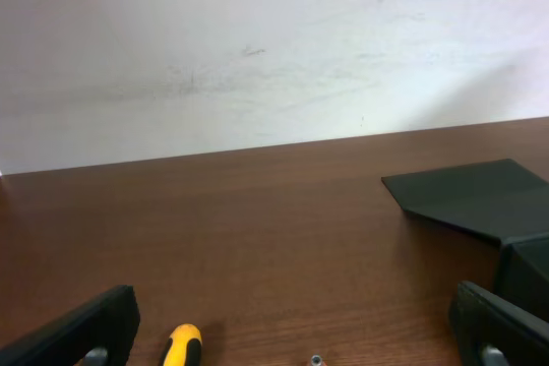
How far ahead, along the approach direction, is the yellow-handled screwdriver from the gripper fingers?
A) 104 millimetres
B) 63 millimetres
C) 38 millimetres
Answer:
A)
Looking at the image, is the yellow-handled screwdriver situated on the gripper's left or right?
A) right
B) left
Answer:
B)
